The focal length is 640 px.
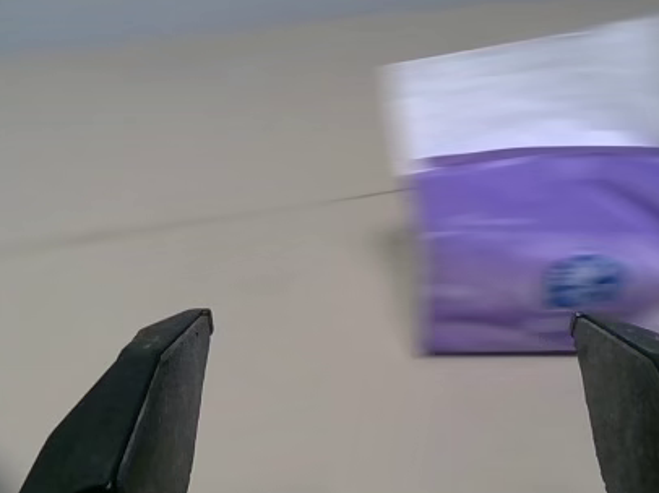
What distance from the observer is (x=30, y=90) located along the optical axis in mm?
762

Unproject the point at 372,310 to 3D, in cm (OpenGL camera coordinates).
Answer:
(2.0, -3.0, -29.8)

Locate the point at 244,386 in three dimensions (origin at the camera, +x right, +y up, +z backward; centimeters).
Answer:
(-3.5, -5.8, -26.1)

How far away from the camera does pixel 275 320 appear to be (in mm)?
299

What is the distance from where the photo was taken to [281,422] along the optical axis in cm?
24.1

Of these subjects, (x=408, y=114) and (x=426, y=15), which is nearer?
(x=408, y=114)

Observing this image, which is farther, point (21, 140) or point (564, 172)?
point (21, 140)

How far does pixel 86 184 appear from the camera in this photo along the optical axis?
1.559ft

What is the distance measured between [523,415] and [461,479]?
38mm

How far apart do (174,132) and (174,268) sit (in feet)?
0.79

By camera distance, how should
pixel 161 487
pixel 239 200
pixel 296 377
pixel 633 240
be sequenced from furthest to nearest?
pixel 239 200 → pixel 296 377 → pixel 633 240 → pixel 161 487

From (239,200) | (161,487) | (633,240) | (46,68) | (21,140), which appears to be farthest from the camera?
(46,68)

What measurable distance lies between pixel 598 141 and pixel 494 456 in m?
0.13

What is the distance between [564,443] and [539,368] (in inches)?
1.51

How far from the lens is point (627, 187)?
245 mm

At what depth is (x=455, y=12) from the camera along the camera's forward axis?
0.91 meters

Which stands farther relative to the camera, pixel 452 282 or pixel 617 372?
pixel 452 282

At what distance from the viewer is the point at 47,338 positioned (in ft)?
1.00

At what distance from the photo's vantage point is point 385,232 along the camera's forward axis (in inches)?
14.25

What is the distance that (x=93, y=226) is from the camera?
1.342ft

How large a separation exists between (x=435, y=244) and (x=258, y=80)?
0.50 meters

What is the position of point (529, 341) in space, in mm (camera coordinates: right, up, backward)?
(79, -38, -250)

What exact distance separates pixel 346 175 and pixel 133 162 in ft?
0.58
